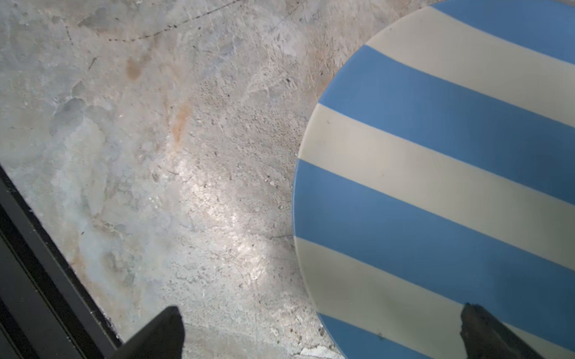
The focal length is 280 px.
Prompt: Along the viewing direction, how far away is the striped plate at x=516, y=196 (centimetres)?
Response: 13.4 cm

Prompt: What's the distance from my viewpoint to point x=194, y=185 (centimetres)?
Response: 16.7 cm

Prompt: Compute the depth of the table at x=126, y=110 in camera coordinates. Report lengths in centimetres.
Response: 17.4 cm

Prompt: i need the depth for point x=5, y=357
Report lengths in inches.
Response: 7.2 in

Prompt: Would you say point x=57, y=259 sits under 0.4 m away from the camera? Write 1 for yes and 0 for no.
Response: 1

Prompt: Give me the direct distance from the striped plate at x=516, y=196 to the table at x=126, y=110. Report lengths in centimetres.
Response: 22.0 cm

